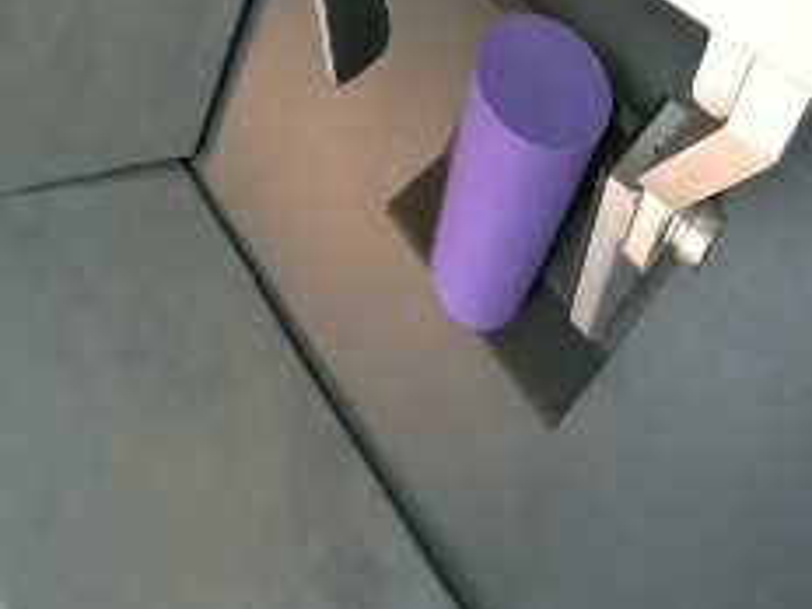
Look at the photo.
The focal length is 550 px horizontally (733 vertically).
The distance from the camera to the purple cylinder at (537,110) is 18.3 cm.
